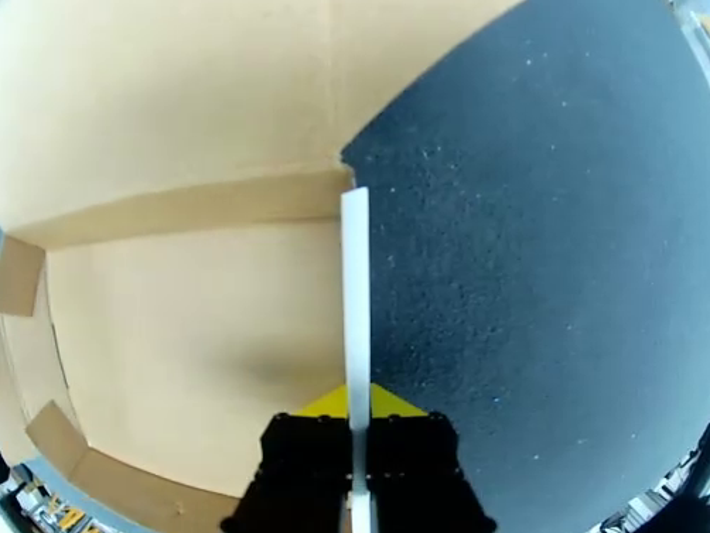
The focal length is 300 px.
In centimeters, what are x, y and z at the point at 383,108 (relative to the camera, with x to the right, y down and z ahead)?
(1.1, -6.2, 10.4)

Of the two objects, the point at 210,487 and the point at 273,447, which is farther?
the point at 210,487

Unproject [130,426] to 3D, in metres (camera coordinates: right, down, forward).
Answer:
(-0.121, 0.085, 0.108)

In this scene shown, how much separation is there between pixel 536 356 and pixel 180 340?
15.1 centimetres

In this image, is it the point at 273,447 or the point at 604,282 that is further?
the point at 604,282

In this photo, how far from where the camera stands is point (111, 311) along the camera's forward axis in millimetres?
105

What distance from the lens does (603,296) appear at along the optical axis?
0.107 meters

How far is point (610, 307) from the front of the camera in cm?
10.7

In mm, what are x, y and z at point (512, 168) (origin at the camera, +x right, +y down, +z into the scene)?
(64, -40, 104)

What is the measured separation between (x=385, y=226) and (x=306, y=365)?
0.060 m

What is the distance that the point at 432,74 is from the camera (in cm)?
10.3

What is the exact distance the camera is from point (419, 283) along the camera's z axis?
10.7cm

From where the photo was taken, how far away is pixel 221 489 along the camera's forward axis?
10.8cm

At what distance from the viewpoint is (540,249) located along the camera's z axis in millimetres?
106

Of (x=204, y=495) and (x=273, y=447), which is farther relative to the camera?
(x=204, y=495)

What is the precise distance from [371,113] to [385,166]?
2.2cm

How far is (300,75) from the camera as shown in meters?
0.101

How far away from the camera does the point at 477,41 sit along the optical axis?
0.102 meters

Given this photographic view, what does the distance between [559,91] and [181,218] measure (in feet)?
0.597

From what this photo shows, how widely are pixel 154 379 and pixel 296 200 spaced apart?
102 millimetres

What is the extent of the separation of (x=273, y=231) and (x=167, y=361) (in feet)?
0.242
